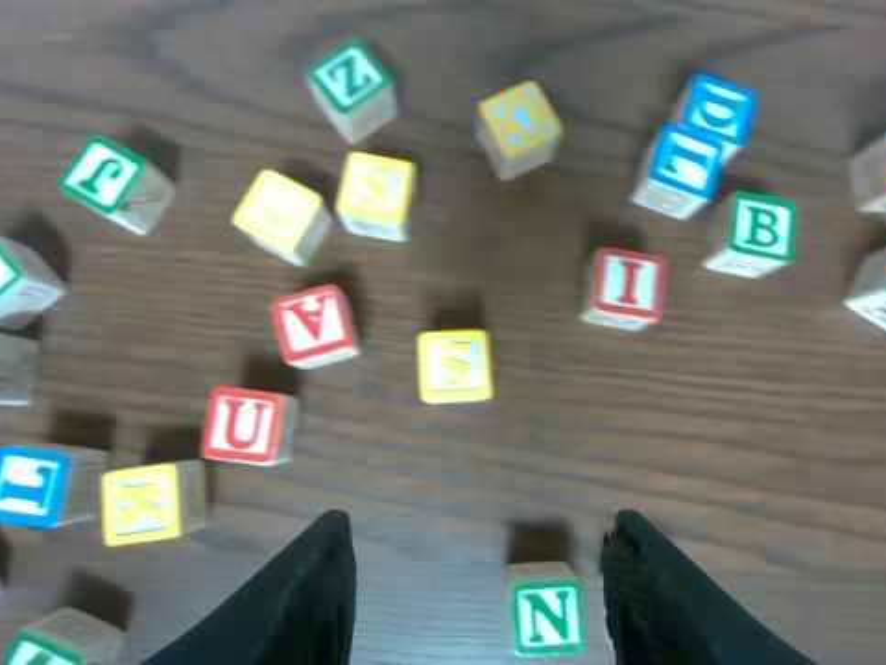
Along the camera's viewing axis, the green cube near x=755, y=229 is 27 centimetres out.
The yellow block near x=453, y=350 measures 3 centimetres across.
The actual distance between the green cube near x=755, y=229 and the blue block near x=30, y=471 is close to 33 centimetres.
The range from the camera to the blue block near x=30, y=471 is 25 centimetres.
